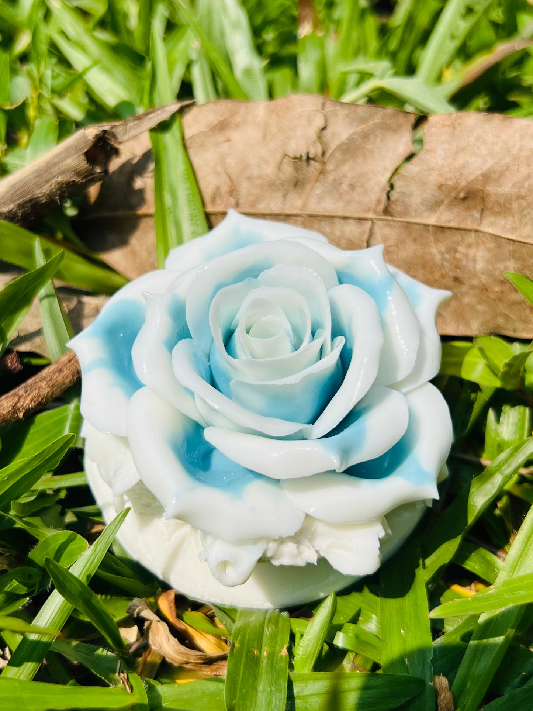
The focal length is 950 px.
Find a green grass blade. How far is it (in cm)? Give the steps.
Position in the image: (171, 165)
Endpoints: (156, 14), (163, 266)
Apparent span = √((163 − 156)² + (266 − 14)²) = 252 px
Physical span ≈ 5.9 cm
Distance from the camera = focal length × physical span / apparent span = 950 × 5.9 / 252 = 22.2 cm
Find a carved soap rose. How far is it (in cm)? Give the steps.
Position in the image: (263, 413)
Endpoints: (207, 598), (320, 237)
Apparent span = √((320 − 207)² + (598 − 237)²) = 378 px
Physical span ≈ 6.4 cm
Distance from the camera = focal length × physical span / apparent span = 950 × 6.4 / 378 = 16.1 cm
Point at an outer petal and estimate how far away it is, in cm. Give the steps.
Position in the image: (323, 451)
Endpoints: (231, 458), (407, 421)
Apparent span = √((407 − 231)² + (458 − 421)²) = 180 px
Physical span ≈ 2.9 cm
Distance from the camera = focal length × physical span / apparent span = 950 × 2.9 / 180 = 15.3 cm
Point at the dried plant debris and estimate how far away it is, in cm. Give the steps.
Position in the image: (173, 644)
Endpoints: (130, 605), (223, 674)
Apparent span = √((223 − 130)² + (674 − 605)²) = 116 px
Physical span ≈ 2.2 cm
Distance from the camera = focal length × physical span / apparent span = 950 × 2.2 / 116 = 18.0 cm
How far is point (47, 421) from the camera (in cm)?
20.2
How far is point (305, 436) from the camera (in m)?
0.155
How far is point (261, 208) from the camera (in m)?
0.221
